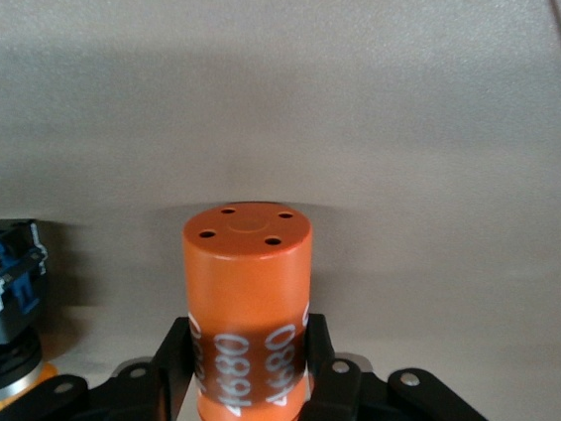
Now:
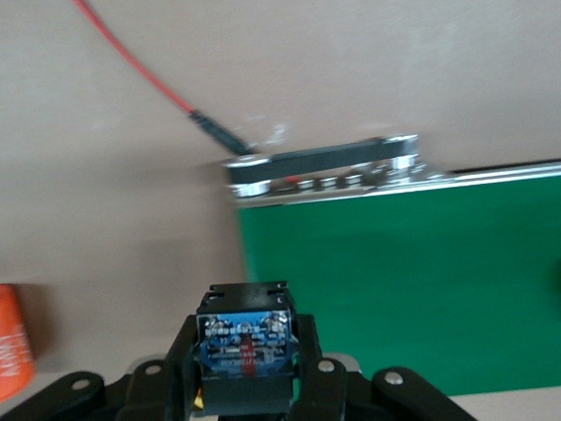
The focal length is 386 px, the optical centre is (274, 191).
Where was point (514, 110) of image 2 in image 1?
out of view
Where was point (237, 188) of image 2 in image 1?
out of view
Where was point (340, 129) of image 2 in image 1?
out of view
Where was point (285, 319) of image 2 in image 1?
moved
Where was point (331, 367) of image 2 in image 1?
on the gripper
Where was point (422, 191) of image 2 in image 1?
out of view
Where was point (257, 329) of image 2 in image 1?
moved
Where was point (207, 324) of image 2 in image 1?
moved
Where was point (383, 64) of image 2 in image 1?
out of view
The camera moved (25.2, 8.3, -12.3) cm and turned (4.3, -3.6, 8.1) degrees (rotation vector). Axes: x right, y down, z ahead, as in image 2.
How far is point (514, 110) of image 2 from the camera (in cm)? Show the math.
Same point in image 1: out of view, so can't triangulate
Depth ≈ 28.1 cm
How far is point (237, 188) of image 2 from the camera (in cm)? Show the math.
Same point in image 1: out of view, so can't triangulate
Depth ≈ 23.0 cm
